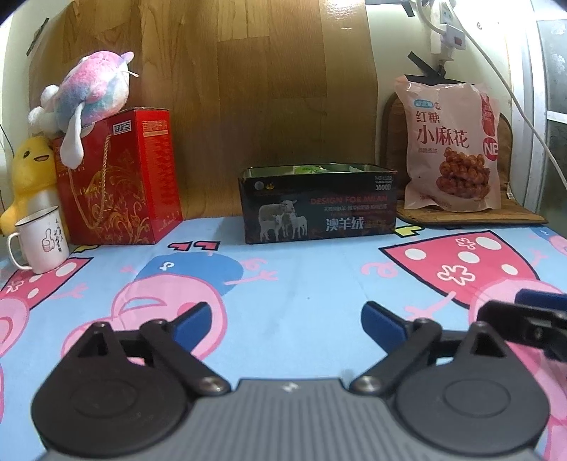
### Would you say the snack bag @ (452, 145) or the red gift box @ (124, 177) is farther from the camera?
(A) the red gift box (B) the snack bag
(B) the snack bag

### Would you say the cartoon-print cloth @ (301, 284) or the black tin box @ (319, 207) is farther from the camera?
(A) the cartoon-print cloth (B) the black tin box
(B) the black tin box

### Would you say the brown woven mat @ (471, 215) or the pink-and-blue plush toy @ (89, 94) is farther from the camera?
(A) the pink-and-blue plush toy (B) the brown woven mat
(B) the brown woven mat

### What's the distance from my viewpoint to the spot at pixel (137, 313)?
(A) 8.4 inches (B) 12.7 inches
(A) 8.4 inches

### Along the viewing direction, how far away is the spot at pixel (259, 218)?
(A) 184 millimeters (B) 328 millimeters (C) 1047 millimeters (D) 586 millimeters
(B) 328 millimeters

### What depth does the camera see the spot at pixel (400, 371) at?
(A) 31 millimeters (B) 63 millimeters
(B) 63 millimeters

